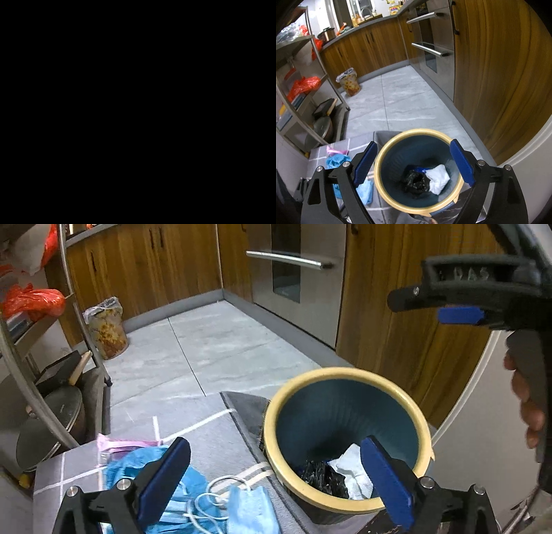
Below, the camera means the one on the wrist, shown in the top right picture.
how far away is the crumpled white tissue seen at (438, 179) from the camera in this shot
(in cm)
35.4 cm
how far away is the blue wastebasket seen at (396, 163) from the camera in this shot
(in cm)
36.7 cm
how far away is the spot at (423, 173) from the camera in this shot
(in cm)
38.8 cm
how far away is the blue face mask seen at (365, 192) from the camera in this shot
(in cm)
22.6 cm
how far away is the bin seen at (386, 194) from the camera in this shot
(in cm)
21.6 cm
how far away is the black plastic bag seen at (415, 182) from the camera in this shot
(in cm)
34.2 cm
